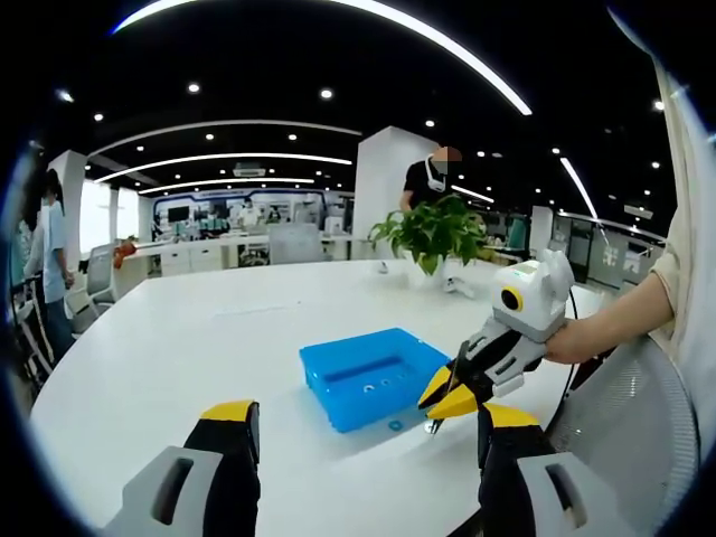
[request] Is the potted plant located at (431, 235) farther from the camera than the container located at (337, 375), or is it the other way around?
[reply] potted plant
